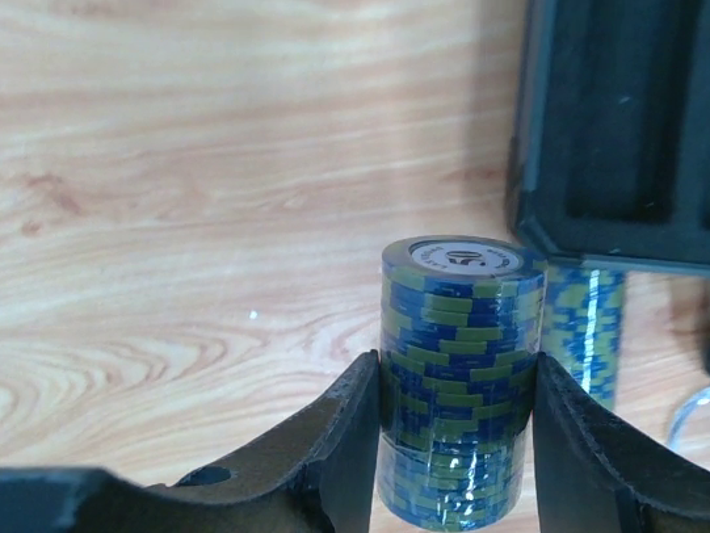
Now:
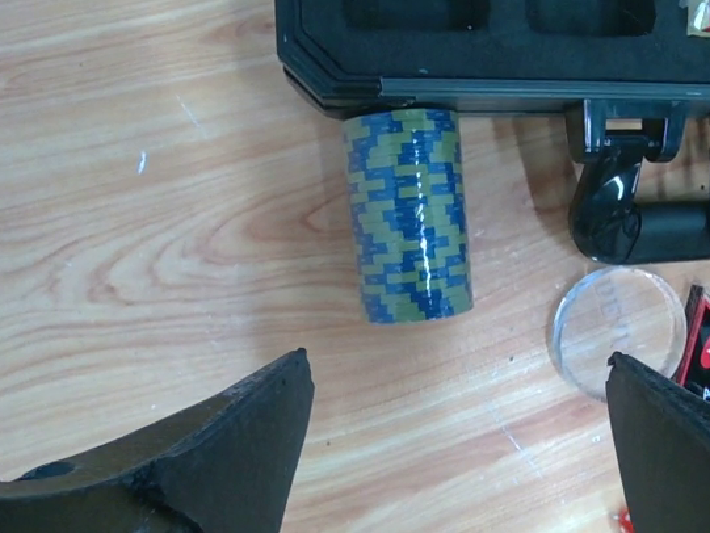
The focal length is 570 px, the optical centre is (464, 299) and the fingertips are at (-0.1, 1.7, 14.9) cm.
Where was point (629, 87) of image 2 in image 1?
out of view
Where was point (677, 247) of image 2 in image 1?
out of view
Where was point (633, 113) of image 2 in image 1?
out of view
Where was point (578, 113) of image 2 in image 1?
out of view
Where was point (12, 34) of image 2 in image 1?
[314, 168]
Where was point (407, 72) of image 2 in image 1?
[603, 250]
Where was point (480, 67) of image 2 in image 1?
[659, 251]
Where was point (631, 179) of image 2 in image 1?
out of view
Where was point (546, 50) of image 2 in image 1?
out of view
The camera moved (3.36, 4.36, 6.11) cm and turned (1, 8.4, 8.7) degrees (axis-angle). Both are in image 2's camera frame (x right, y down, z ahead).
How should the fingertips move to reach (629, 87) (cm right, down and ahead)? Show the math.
Same point in image 1: out of view, so can't triangulate
Depth: about 17.2 cm
Right of the camera = (x - centre x) * depth / focal length = (629 - 464) * 17.2 / 570 = 5.0 cm
Down from the camera = (y - centre y) * depth / focal length = (87 - 299) * 17.2 / 570 = -6.4 cm
Offset = (right, down, depth) - fingertips = (5.0, -6.4, 17.2) - (-0.1, 1.7, 14.9) = (5.1, -8.1, 2.3) cm
Would closing now pinch that exact spot? no
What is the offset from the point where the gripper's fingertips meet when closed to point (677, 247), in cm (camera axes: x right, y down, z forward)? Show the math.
Same point in image 1: out of view, so can't triangulate
Depth: about 22.0 cm
Right of the camera = (x - centre x) * depth / focal length = (677 - 464) * 22.0 / 570 = 8.2 cm
Down from the camera = (y - centre y) * depth / focal length = (247 - 299) * 22.0 / 570 = -2.0 cm
Offset = (right, down, depth) - fingertips = (8.2, -2.0, 22.0) - (-0.1, 1.7, 14.9) = (8.3, -3.7, 7.1) cm
Would closing now pinch that exact spot? no
